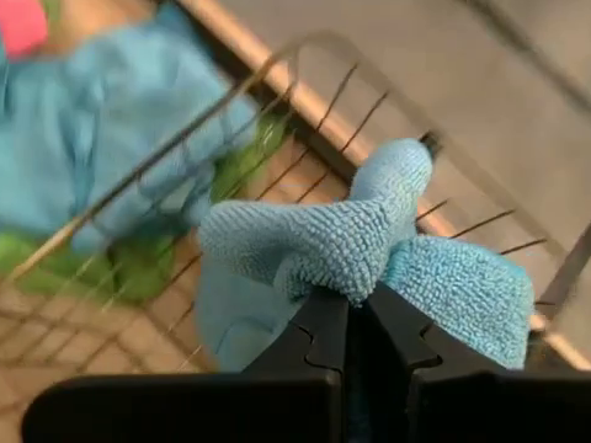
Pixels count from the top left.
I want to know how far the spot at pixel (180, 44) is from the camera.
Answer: About 31.7 cm.
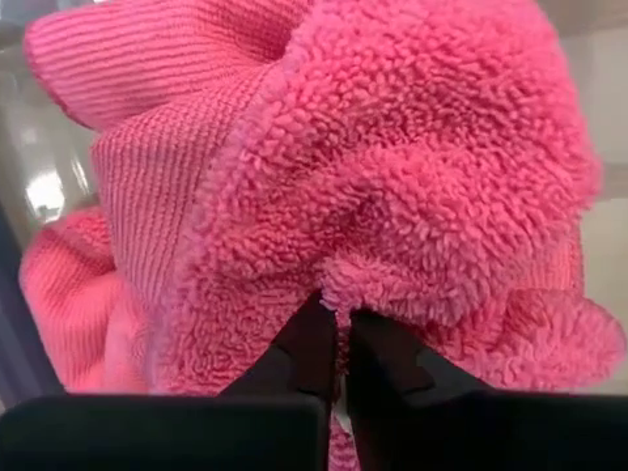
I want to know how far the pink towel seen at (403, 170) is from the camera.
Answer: About 8.7 cm.
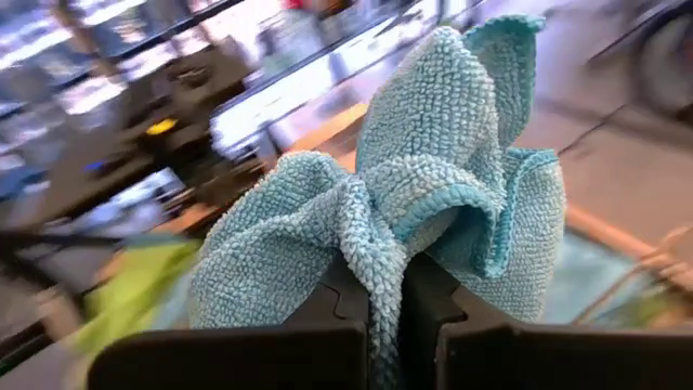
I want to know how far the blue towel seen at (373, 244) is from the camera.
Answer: About 8.1 cm.
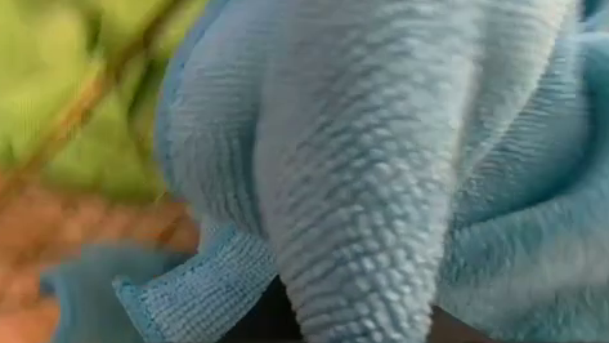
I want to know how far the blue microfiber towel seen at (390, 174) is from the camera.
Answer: About 6.6 cm.
